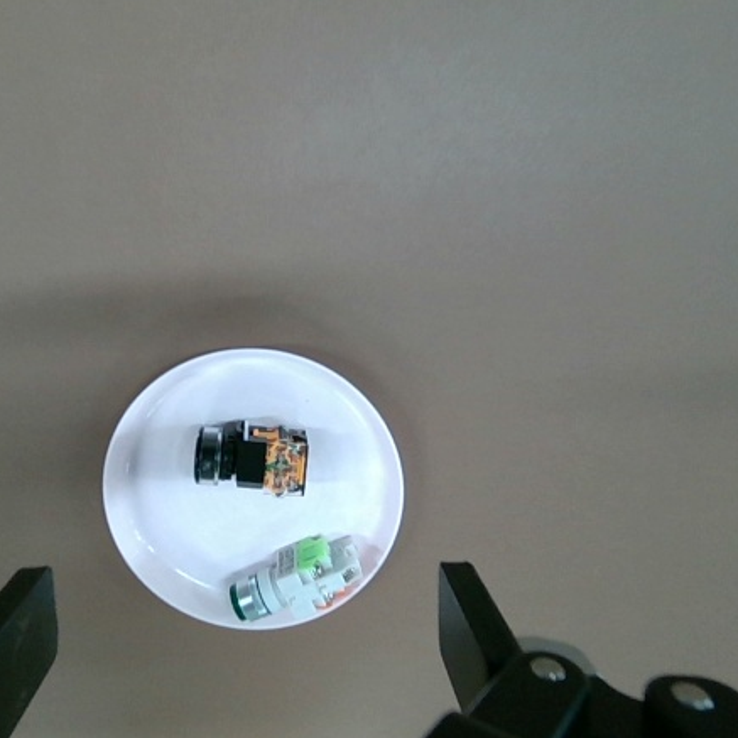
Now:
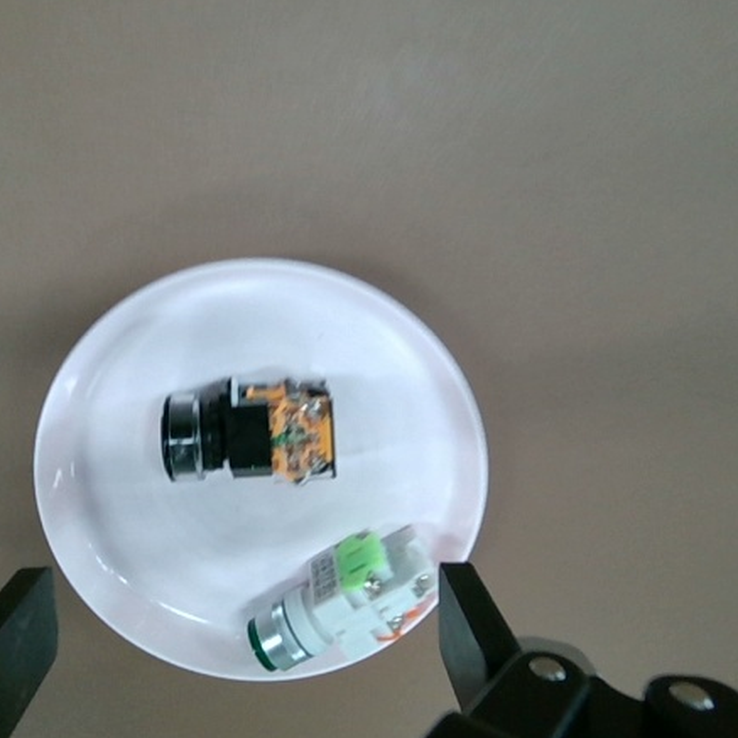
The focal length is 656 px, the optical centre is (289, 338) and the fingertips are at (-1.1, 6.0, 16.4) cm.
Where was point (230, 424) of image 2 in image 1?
[240, 452]
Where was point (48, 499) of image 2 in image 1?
[109, 485]
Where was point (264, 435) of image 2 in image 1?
[261, 462]
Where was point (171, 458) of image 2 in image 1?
[199, 468]
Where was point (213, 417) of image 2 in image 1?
[230, 446]
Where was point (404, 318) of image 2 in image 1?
[362, 397]
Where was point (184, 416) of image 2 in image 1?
[211, 442]
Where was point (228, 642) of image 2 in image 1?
[215, 599]
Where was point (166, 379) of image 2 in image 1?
[199, 414]
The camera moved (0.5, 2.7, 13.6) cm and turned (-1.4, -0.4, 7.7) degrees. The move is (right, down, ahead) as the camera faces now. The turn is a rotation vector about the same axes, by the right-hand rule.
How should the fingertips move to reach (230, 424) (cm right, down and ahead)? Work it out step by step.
Same point in image 1: (240, 452)
Lens distortion: small
Without the rotation = (240, 452) rotated by (1.4, 0.4, -7.7) degrees = (259, 441)
Parallax in x = 259 - 230 = 29 px
Pixels from centre = 259 - 289 = -30 px
Depth = (focal length × move right - pixels from centre × move ahead) / parallax = (656 × 0.5 - (-30) × 13.6) / 29 = (328 - (-408)) / 29 = 736 / 29 = 25.4 cm
Right of the camera = (x - centre x) × depth / focal length = (230 - 289) × 25.4 / 656 = -2.3 cm
Down from the camera = (y - centre y) × depth / focal length = (424 - 338) × 25.4 / 656 = 3.3 cm
From the fingertips = (right, down, depth) - fingertips = (-2.3, 3.3, 25.4) - (-1.1, 6.0, 16.4) = (-1.2, -2.7, 9.0) cm
Would closing now pinch that exact spot? no
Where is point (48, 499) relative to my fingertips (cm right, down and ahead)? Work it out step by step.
Same point in image 1: (109, 485)
Lens distortion: small
Without the rotation = (109, 485) rotated by (1.4, 0.4, -7.7) degrees = (135, 490)
Parallax in x = 135 - 48 = 87 px
Pixels from centre = 135 - 289 = -154 px
Depth = (focal length × move right - pixels from centre × move ahead) / parallax = (656 × 0.5 - (-154) × 13.6) / 87 = (328 - (-2094.4)) / 87 = 2422.4 / 87 = 27.8 cm
Right of the camera = (x - centre x) × depth / focal length = (48 - 289) × 27.8 / 656 = -10.2 cm
Down from the camera = (y - centre y) × depth / focal length = (499 - 338) × 27.8 / 656 = 6.8 cm
From the fingertips = (right, down, depth) - fingertips = (-10.2, 6.8, 27.8) - (-1.1, 6.0, 16.4) = (-9.1, 0.8, 11.4) cm
Would closing now pinch that exact spot? no
